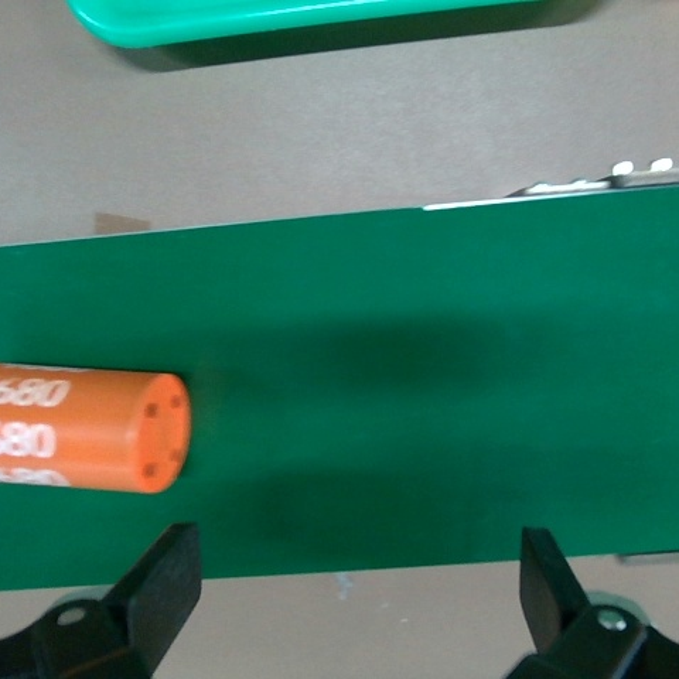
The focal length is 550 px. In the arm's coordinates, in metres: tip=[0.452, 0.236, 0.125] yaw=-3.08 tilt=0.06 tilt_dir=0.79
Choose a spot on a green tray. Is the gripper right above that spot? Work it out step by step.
Green tray: pixel (420, 382)
Spot straight below the gripper: (379, 464)
Offset right in the picture ≈ 0.017 m
Offset up in the picture ≈ 0.034 m
Picture right, in the arm's axes = (cos(yaw), sin(yaw)) = (cos(-3.08), sin(-3.08)) = (-0.998, -0.062)
Picture up, in the arm's axes = (-sin(yaw), cos(yaw)) = (0.062, -0.998)
Move = offset right * picture right + offset up * picture up = 0.017 * (-0.998, -0.062) + 0.034 * (0.062, -0.998) = (-0.015, -0.035) m
Goal = tip + move = (0.452, 0.236) + (-0.015, -0.035) = (0.437, 0.201) m
Distance to move = sqrt((-0.015)^2 + (-0.035)^2) = 0.038 m
Lined up (within 0.02 m)? 0.038 >= 0.02, so no
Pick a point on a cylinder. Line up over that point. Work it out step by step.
Cylinder: pixel (106, 430)
Spot straight below the gripper: (379, 464)
Offset right in the picture ≈ -0.092 m
Offset up in the picture ≈ 0.025 m
Picture right, in the arm's axes = (cos(yaw), sin(yaw)) = (cos(-3.08), sin(-3.08)) = (-0.998, -0.062)
Picture up, in the arm's axes = (-sin(yaw), cos(yaw)) = (0.062, -0.998)
Move = offset right * picture right + offset up * picture up = -0.092 * (-0.998, -0.062) + 0.025 * (0.062, -0.998) = (0.093, -0.019) m
Goal = tip + move = (0.452, 0.236) + (0.093, -0.019) = (0.545, 0.217) m
Distance to move = sqrt(0.093^2 + (-0.019)^2) = 0.095 m
Lined up already (within 0.02 m)? 0.095 >= 0.02, so no
